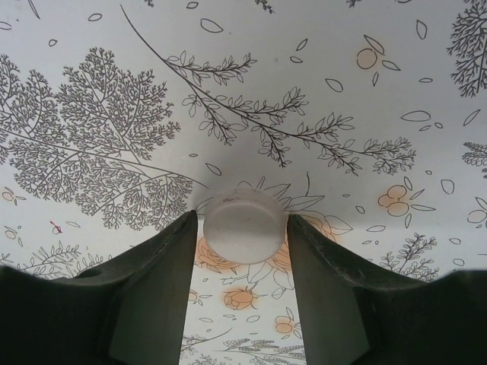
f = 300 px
Distance from the fingertips to the white cap: 1.1 centimeters.
